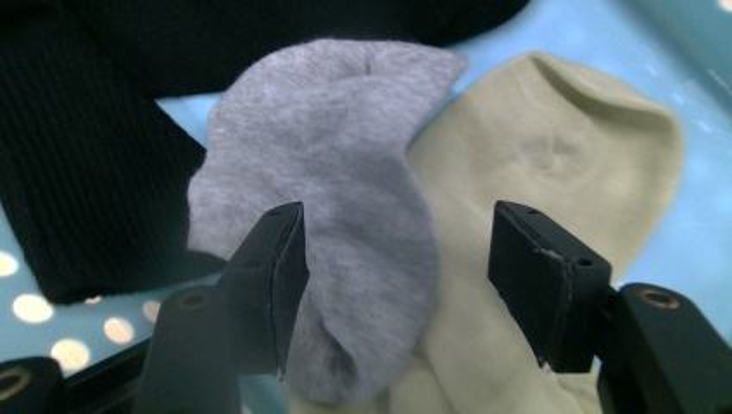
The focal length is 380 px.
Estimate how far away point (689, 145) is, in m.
0.126
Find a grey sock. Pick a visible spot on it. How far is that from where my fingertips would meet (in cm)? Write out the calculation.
Where the fingertips would meet: at (395, 228), depth ≈ 11.2 cm
Grey sock: at (321, 114), depth ≈ 11.4 cm
Ahead = object depth − fingertip depth = 11.4 − 11.2 = 0.2 cm
Right of the fingertips ≈ -2.2 cm
Down from the fingertips ≈ -3.5 cm
Total distance = √(ahead² + right² + down²) = √(0.2² + (-2.2)² + (-3.5)²) = 4.1 cm
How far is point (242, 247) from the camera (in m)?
0.077
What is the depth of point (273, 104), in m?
0.119
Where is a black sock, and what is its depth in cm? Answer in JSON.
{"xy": [100, 159], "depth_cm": 12.2}
